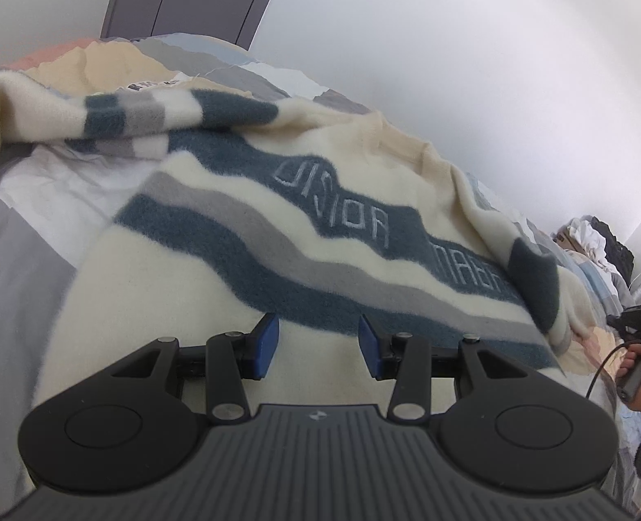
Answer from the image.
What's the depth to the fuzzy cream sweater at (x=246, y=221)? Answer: 19 cm
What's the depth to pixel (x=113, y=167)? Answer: 20 cm
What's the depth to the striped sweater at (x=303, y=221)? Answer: 23 cm
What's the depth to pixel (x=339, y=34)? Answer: 91 cm
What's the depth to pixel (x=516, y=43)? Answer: 75 cm
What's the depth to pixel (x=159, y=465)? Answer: 4 cm
